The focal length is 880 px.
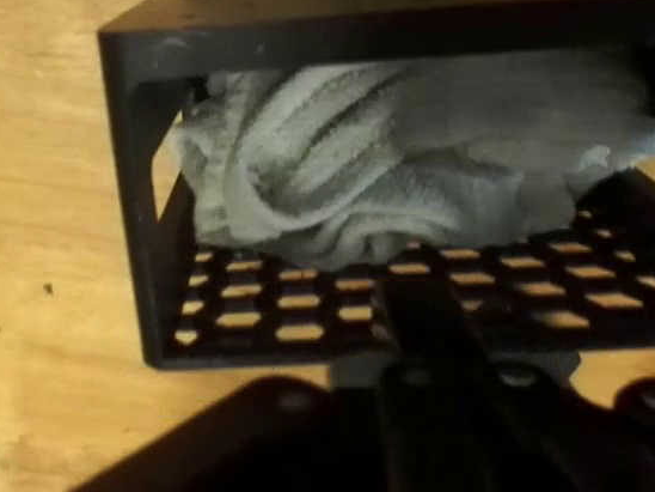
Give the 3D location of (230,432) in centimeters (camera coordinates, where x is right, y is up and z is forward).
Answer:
(-1.3, -2.4, 11.2)

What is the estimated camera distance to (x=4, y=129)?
31.2 centimetres

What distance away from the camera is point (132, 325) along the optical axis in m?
0.342

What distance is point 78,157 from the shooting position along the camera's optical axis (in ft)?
1.038

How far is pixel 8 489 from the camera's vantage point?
367 mm

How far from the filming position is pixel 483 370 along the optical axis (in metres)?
0.135

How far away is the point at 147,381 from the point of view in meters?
0.350

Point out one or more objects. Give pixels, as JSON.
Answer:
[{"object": "black box", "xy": [446, 17]}, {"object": "pale grey-green cloth", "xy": [386, 162]}]

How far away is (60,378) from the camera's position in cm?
34.9

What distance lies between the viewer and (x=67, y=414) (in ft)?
1.166
